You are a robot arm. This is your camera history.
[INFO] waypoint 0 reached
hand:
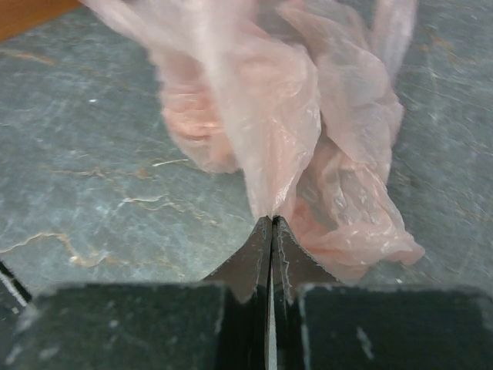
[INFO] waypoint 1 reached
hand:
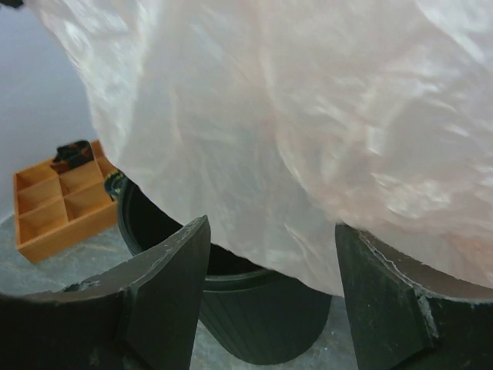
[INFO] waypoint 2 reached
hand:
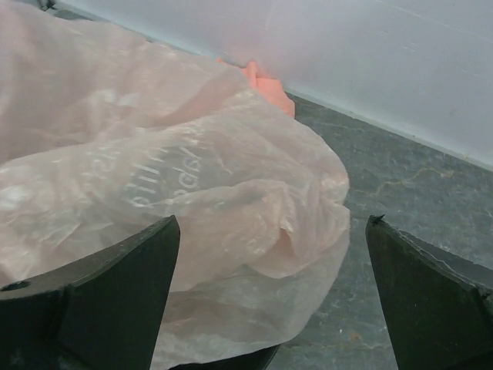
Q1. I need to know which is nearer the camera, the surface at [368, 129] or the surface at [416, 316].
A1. The surface at [416, 316]

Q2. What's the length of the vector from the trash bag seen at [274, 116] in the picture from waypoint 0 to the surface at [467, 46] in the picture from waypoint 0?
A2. 268 millimetres

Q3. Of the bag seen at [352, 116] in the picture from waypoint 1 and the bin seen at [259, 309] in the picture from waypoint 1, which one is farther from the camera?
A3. The bin

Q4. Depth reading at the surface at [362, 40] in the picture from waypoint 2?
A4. 603 millimetres

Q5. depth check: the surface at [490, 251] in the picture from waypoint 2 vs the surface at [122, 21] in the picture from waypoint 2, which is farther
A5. The surface at [122, 21] in the picture from waypoint 2

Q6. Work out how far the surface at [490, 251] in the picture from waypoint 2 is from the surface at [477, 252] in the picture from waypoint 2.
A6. 28 millimetres

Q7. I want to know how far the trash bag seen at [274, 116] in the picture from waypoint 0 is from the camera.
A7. 136 millimetres

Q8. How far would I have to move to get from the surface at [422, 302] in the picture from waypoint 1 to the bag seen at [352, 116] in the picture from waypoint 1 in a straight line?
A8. 83 millimetres

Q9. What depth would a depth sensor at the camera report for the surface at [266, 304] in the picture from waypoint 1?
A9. 297 millimetres

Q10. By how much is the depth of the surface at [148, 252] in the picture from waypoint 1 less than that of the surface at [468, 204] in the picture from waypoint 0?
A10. 141 millimetres

